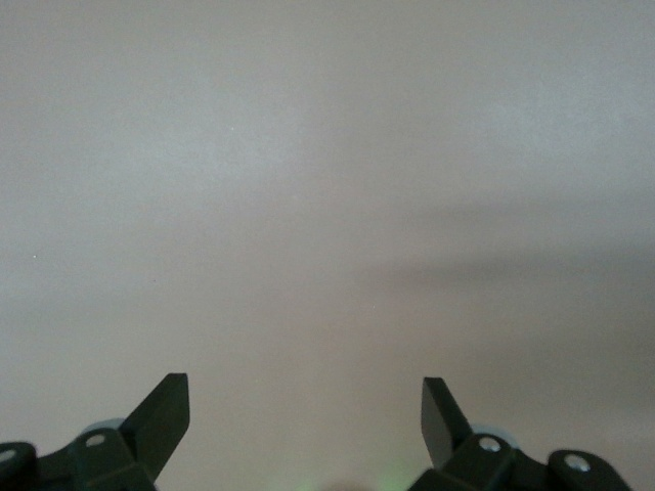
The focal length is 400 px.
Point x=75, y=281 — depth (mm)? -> 638 mm.
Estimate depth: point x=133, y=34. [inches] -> 22.3 in.
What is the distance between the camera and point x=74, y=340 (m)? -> 0.656 m.
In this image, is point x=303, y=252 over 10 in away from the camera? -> Yes.
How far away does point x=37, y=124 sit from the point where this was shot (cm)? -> 59.5 cm.
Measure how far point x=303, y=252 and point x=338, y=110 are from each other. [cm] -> 21.6 cm.
